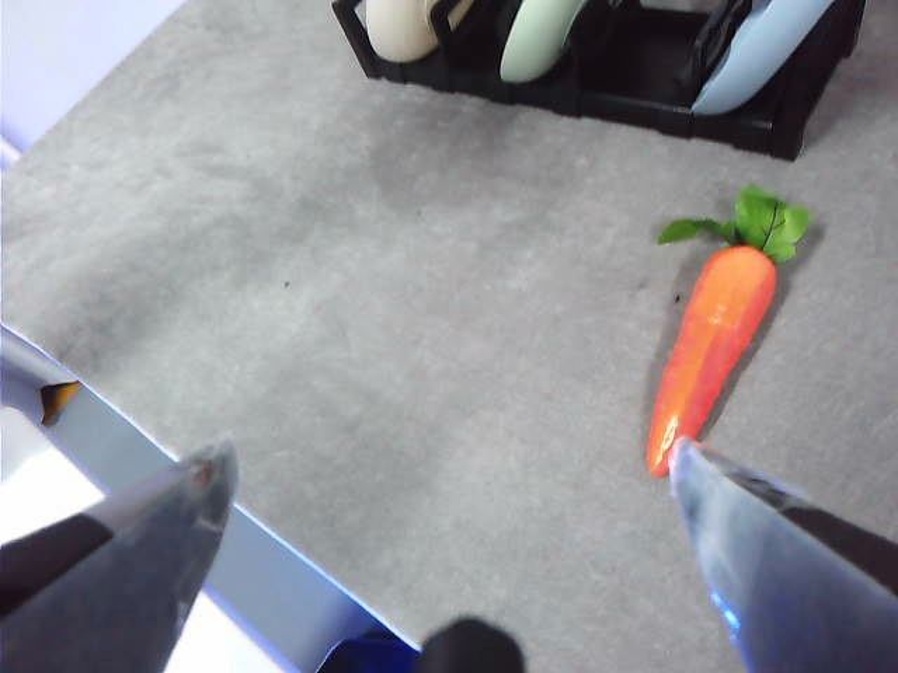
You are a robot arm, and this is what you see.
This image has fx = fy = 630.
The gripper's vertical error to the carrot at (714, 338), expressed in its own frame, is 0.057 meters down.
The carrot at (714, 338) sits 0.260 meters from the gripper's fingertips.
